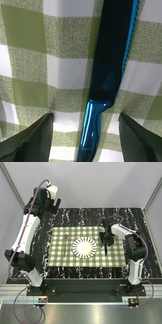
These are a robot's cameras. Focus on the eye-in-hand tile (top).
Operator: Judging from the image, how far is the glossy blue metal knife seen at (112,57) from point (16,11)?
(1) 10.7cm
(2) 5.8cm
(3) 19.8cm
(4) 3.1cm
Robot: 2
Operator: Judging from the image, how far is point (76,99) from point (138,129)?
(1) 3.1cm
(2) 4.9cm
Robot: 2
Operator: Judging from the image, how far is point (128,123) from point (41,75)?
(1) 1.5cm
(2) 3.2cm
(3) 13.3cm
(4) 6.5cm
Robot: 4
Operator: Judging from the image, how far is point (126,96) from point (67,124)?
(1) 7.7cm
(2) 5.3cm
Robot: 2
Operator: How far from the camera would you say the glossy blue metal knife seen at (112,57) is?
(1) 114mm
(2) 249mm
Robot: 1
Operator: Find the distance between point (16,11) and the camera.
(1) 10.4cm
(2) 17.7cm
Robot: 1
